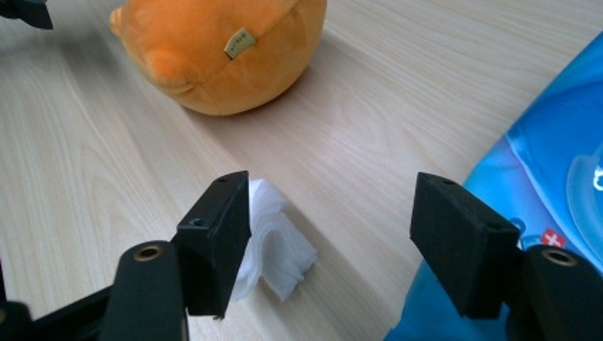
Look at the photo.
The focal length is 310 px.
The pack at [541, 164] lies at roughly 0.124 m from the camera.
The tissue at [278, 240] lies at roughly 0.165 m from the camera.
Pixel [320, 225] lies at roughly 0.182 m from the camera.
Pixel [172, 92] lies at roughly 0.189 m from the camera.
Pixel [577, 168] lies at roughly 0.119 m from the camera.
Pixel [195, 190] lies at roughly 0.208 m from the camera.
